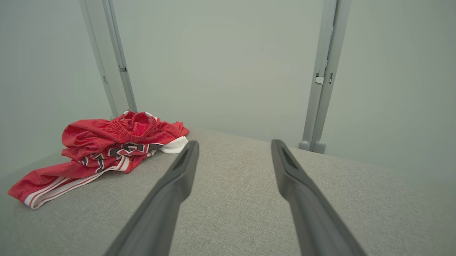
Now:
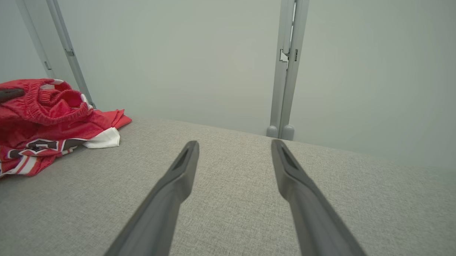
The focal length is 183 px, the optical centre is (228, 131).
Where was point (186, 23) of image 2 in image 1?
[231, 49]
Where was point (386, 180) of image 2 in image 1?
[419, 192]
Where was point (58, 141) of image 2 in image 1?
[144, 145]
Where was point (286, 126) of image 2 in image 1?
[318, 142]
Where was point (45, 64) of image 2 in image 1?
[103, 79]
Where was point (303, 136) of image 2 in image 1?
[334, 151]
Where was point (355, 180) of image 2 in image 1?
[393, 191]
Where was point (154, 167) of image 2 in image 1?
[224, 170]
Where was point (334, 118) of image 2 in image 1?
[366, 137]
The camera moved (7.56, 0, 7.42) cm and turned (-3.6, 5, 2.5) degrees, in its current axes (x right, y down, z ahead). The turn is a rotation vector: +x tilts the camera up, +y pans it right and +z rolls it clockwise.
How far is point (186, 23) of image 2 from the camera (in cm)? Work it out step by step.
Same point in image 1: (231, 49)
Lens distortion: small
Without the rotation = (231, 49) rotated by (3.6, -5, -2.5) degrees = (211, 35)
Shift in x = 211 - 186 = 25 px
Pixels from centre = 211 - 228 = -17 px
Depth = (focal length * move right - pixels from centre * move ahead) / shift = (183 * 7.56 - (-17) * 7.42) / 25 = (1383.48 - (-126.14)) / 25 = 1509.62 / 25 = 60.4 cm
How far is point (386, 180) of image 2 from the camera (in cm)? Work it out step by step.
Same point in image 1: (419, 192)
Lens distortion: too large to triangulate
Estimated depth ≈ 25.5 cm
